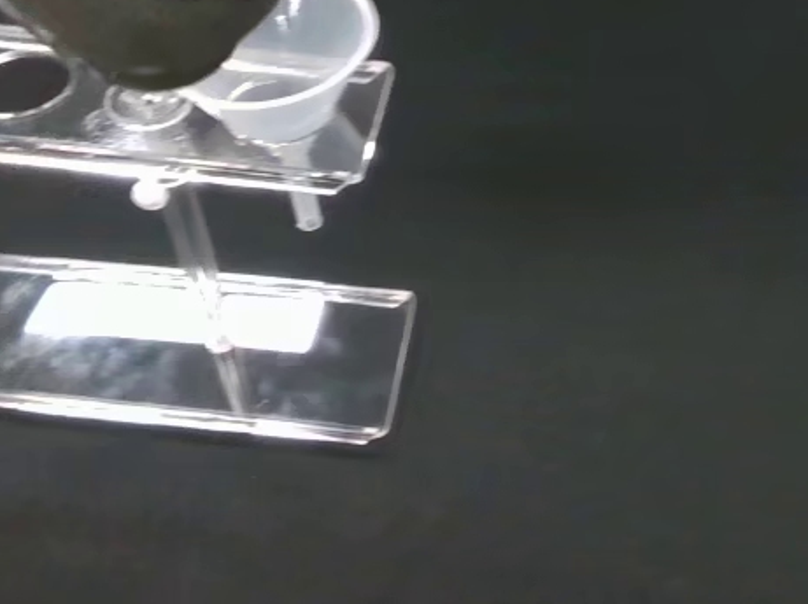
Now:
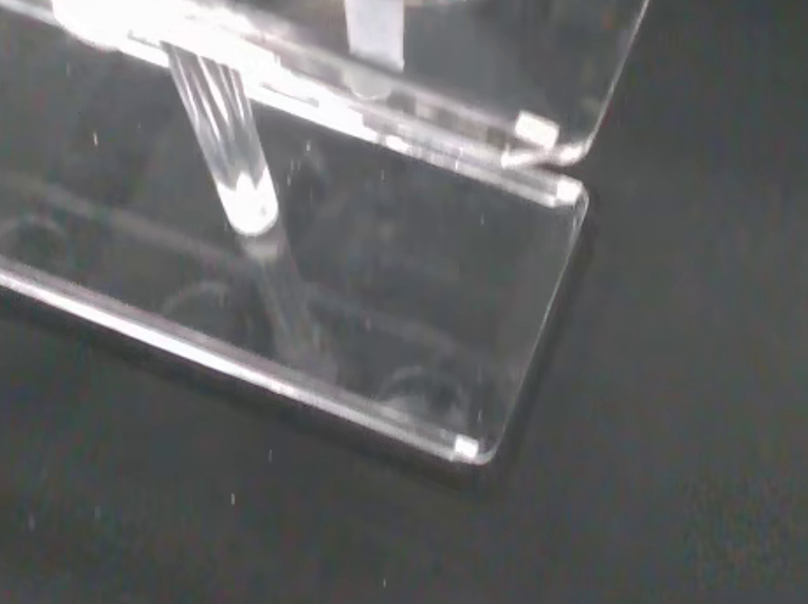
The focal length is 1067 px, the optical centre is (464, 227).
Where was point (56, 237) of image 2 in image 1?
[102, 378]
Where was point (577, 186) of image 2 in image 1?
[407, 292]
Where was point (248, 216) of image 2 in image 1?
[216, 339]
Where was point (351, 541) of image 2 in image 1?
[308, 496]
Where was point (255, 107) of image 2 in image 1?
[210, 288]
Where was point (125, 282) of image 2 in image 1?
[148, 393]
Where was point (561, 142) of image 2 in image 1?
[348, 170]
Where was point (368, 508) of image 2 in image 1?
[315, 477]
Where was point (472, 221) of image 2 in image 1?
[349, 320]
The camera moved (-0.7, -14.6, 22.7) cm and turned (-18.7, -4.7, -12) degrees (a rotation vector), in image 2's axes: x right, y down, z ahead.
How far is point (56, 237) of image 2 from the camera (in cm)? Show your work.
In image 1: (102, 378)
Lens distortion: small
Corrected for the turn = (102, 378) rotated by (18.7, 4.7, 12) degrees = (205, -40)
Parallax in y = -40 - 237 = -277 px
Pixels from centre = -40 - 227 = -267 px
Depth = (focal length * move down - pixels from centre * move ahead) / parallax = (1067 * (-14.6) - (-267) * 22.7) / (-277) = (-15578.2 - (-6060.9)) / (-277) = -9517.3 / (-277) = 34.4 cm
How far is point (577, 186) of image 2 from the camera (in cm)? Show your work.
In image 1: (407, 292)
Lens distortion: small
Corrected for the turn = (407, 292) rotated by (18.7, 4.7, 12) degrees = (519, -65)
Parallax in y = -65 - 186 = -251 px
Pixels from centre = -65 - 227 = -292 px
Depth = (focal length * move down - pixels from centre * move ahead) / parallax = (1067 * (-14.6) - (-292) * 22.7) / (-251) = (-15578.2 - (-6628.4)) / (-251) = -8949.8 / (-251) = 35.7 cm
